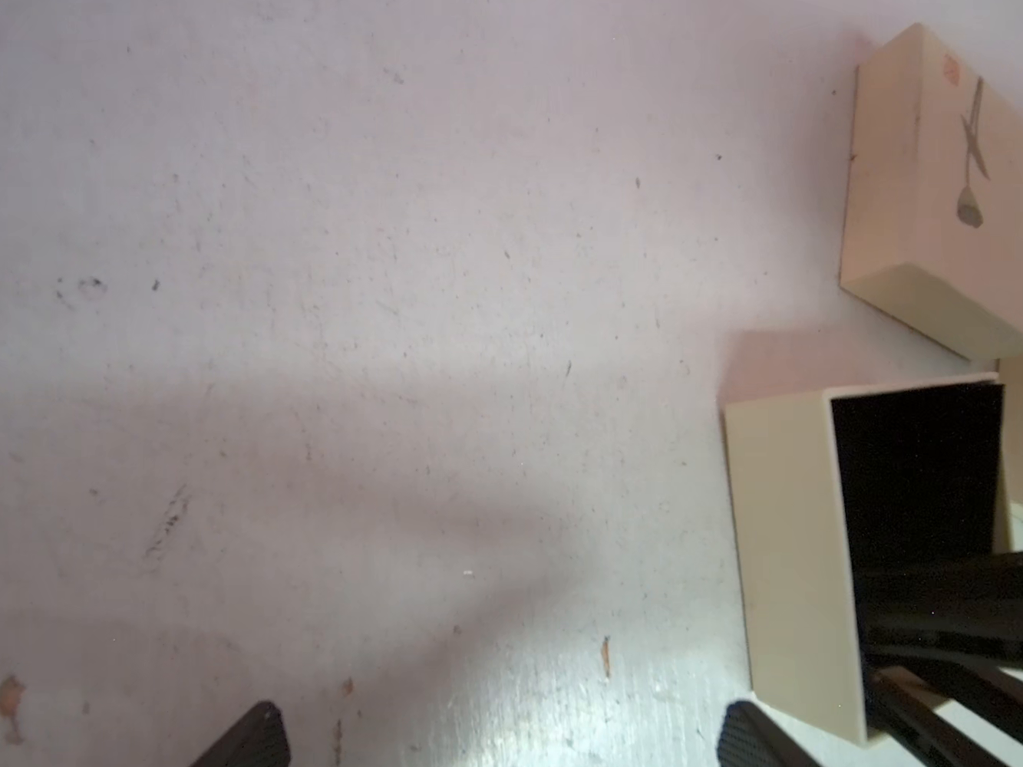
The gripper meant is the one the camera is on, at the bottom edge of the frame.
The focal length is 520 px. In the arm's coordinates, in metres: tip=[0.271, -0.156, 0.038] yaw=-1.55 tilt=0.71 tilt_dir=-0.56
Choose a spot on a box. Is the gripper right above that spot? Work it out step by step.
Box: pixel (946, 177)
Going straight down, the gripper lands at: (452, 689)
Gap right in the image ~ 0.172 m
Gap up in the image ~ 0.146 m
Image right, in the arm's axes = (cos(yaw), sin(yaw)) = (cos(-1.55), sin(-1.55)) = (0.021, -1.000)
Image up, in the arm's axes = (-sin(yaw), cos(yaw)) = (1.000, 0.021)
Move = gap right * image right + gap up * image up = 0.172 * (0.021, -1.000) + 0.146 * (1.000, 0.021) = (0.150, -0.169) m
New position = tip + move = (0.271, -0.156) + (0.150, -0.169) = (0.421, -0.325) m
Length of the move = sqrt(0.150**2 + (-0.169)**2) = 0.226 m
Lined up (within 0.02 m)? 0.226 >= 0.02, so no
